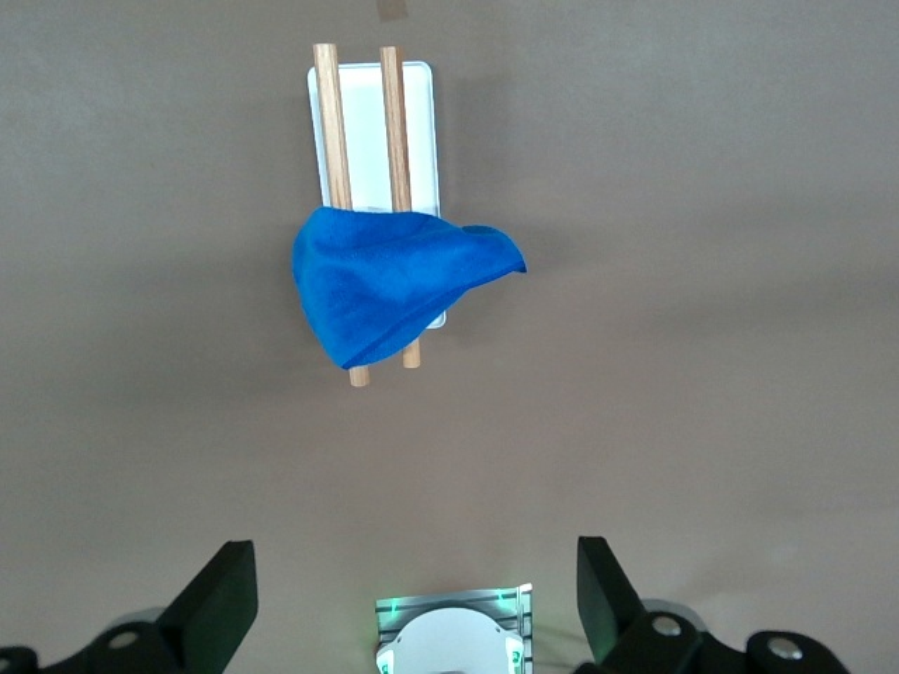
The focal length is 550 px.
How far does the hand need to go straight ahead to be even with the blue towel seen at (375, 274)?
Roughly 23.1 centimetres ahead of the tips.
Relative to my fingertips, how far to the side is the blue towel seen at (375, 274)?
4.5 centimetres to the left.
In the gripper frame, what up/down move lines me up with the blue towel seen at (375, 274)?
You'd move 9.1 centimetres up.
